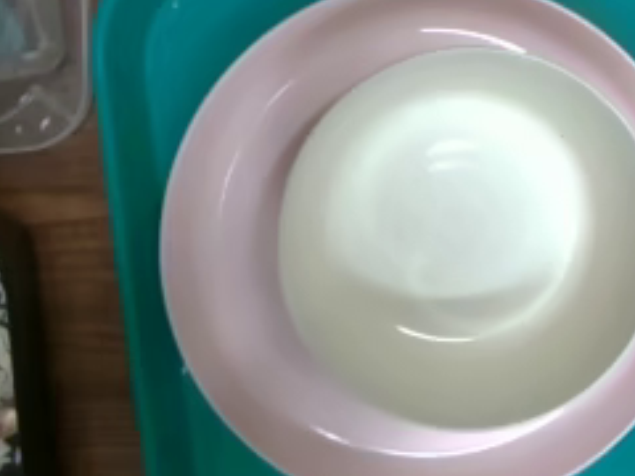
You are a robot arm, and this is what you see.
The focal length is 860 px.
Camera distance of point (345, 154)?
0.299 m

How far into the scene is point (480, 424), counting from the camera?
0.275 m

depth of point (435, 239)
0.303 m

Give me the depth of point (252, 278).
0.306 m

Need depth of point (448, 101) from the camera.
0.291 m

